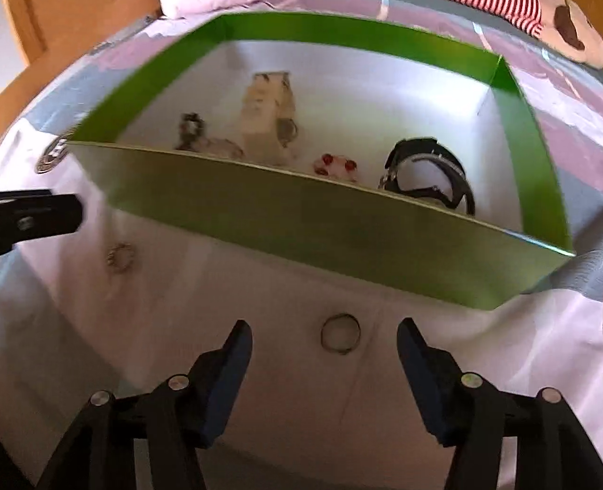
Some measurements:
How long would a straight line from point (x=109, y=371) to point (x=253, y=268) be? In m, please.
0.113
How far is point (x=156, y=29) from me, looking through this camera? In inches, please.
16.7
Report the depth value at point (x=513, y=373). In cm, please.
11.9
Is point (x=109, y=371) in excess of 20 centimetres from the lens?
no
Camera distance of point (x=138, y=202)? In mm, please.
165
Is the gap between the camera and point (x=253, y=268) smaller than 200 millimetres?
yes
